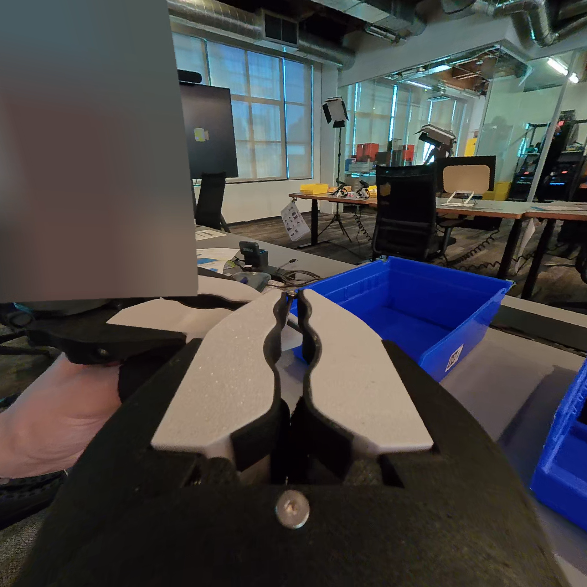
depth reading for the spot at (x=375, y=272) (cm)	56.0
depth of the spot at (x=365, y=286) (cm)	54.6
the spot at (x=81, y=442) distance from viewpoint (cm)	16.1
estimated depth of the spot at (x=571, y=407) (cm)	23.8
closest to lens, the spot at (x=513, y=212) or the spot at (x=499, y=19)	spot at (x=513, y=212)
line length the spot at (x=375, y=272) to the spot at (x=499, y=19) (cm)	547.4
